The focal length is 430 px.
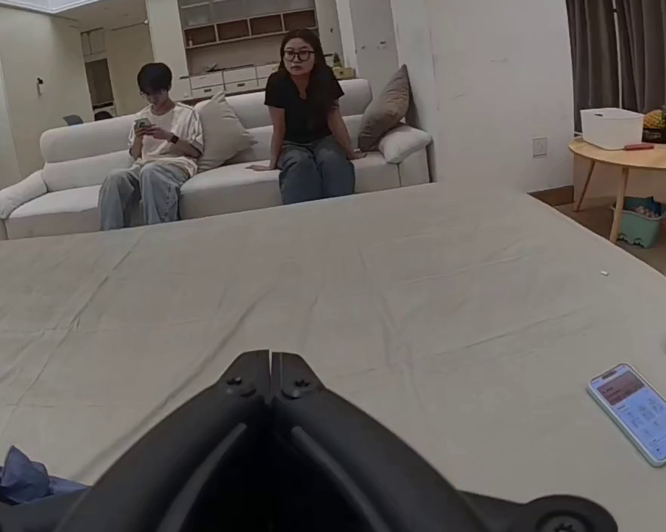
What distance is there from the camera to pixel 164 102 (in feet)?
7.342

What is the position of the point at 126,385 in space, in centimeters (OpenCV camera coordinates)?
(-28.7, 18.3, 56.2)

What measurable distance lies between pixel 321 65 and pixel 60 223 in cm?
168.7

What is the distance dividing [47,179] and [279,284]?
2.563 metres

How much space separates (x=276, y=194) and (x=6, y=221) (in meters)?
1.661

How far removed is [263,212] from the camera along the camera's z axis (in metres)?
1.232

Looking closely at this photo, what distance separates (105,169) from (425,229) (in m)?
2.325

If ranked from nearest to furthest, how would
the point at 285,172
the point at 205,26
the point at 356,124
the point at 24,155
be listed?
the point at 285,172
the point at 356,124
the point at 24,155
the point at 205,26

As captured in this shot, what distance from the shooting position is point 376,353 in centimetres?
60.3

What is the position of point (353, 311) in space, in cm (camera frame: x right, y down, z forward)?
(3.3, 7.5, 70.8)

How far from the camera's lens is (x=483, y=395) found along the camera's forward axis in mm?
505

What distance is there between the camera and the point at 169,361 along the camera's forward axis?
0.615 m

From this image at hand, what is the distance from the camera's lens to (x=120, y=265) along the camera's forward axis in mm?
958

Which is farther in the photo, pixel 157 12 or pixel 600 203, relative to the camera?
pixel 157 12

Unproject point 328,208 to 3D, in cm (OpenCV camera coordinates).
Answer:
(-1.1, -15.9, 119.7)

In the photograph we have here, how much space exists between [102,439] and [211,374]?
0.176 metres

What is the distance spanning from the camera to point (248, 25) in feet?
16.293

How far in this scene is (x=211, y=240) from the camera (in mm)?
1070

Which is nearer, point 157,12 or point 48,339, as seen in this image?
point 48,339

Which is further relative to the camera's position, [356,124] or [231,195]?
[356,124]

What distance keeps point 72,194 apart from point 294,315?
2.307 metres

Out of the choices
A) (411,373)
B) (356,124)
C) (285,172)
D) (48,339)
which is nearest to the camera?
(411,373)

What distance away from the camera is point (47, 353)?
623mm
